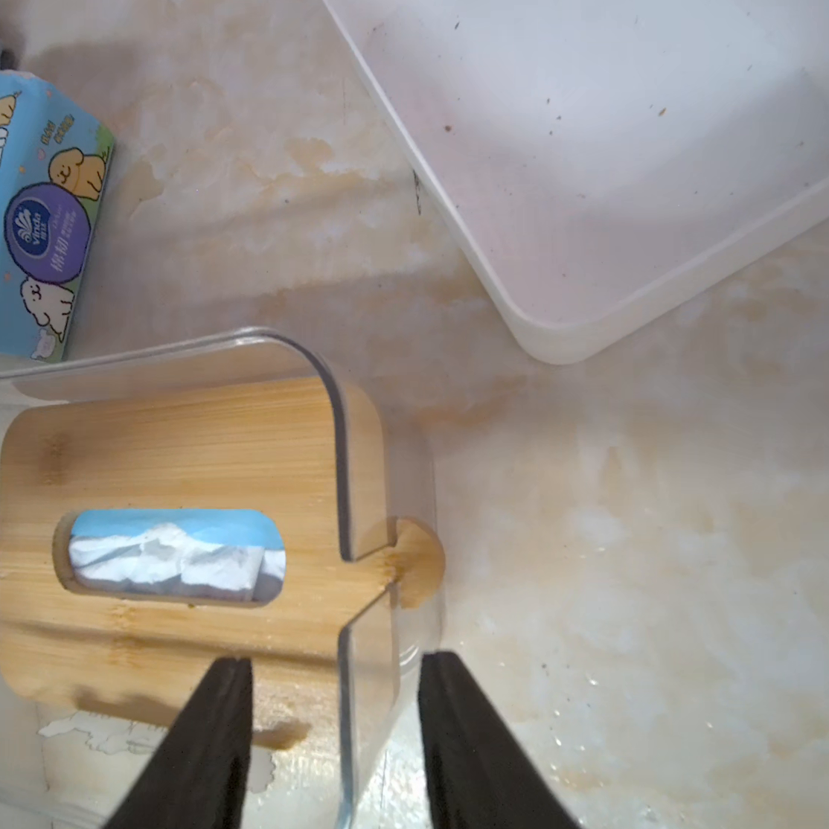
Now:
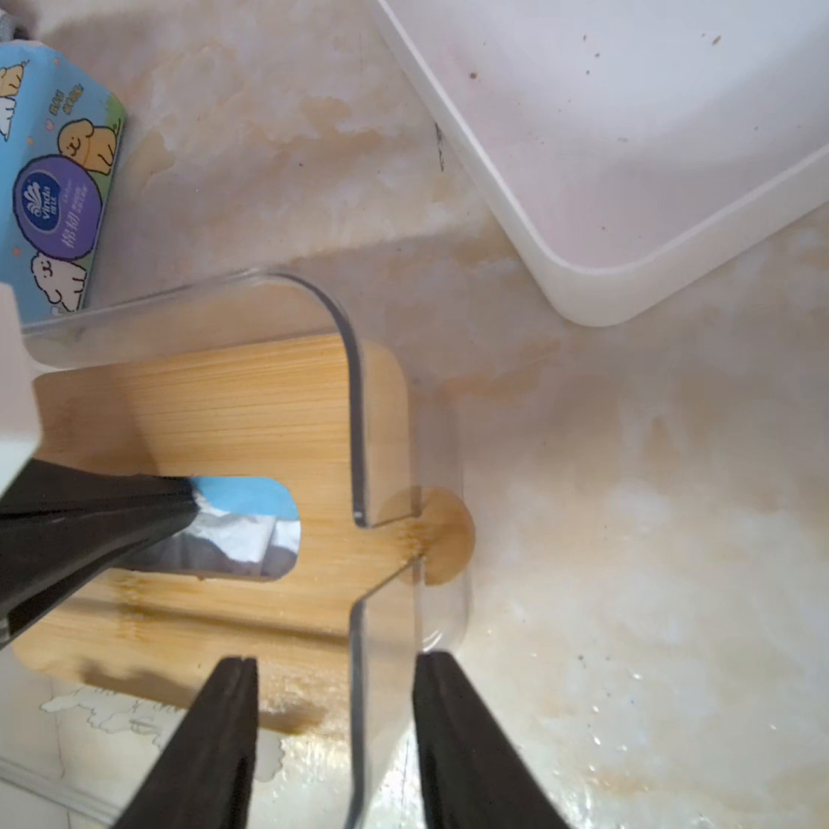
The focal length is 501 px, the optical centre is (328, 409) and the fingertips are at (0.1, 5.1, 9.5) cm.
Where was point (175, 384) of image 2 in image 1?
[162, 420]
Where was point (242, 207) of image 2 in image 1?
[229, 238]
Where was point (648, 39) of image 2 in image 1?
[604, 105]
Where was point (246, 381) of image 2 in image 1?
[231, 419]
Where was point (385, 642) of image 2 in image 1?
[366, 661]
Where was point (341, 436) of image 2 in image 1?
[323, 472]
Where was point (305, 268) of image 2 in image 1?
[290, 300]
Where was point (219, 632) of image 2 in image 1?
[211, 651]
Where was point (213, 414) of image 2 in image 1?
[199, 450]
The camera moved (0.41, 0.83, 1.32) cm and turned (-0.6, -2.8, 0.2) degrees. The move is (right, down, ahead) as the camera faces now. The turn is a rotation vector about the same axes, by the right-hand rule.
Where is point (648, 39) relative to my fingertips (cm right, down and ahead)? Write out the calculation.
In image 1: (604, 105)
Lens distortion: small
With the camera's turn undone = (604, 105) rotated by (0.6, 2.8, -0.2) degrees = (638, 88)
Disparity in y = 88 − 39 = 49 px
Pixels from centre = 88 − 409 = -321 px
Depth = (focal length × move down − pixels from centre × move ahead) ÷ disparity = (501 × 0.83 − (-321) × 1.32) ÷ 49 = (415.83 − (-423.72)) ÷ 49 = 839.55 ÷ 49 = 17.1 cm
Right of the camera ≈ 10.9 cm
Down from the camera ≈ -11.8 cm
From the fingertips = (right, down, depth) − fingertips = (10.9, -11.8, 17.1) − (0.1, 5.1, 9.5) = (10.8, -16.9, 7.6) cm
Between the fingers? no
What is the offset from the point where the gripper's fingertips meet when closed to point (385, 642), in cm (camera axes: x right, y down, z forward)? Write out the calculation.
In image 1: (366, 661)
Lens distortion: small, but non-square pixels can throw off triangulation
Depth by eye ≈ 11.8 cm
Right of the camera ≈ 1.3 cm
Down from the camera ≈ 5.1 cm
From the fingertips = (right, down, depth) − fingertips = (1.3, 5.1, 11.8) − (0.1, 5.1, 9.5) = (1.2, 0.0, 2.3) cm
Between the fingers? no
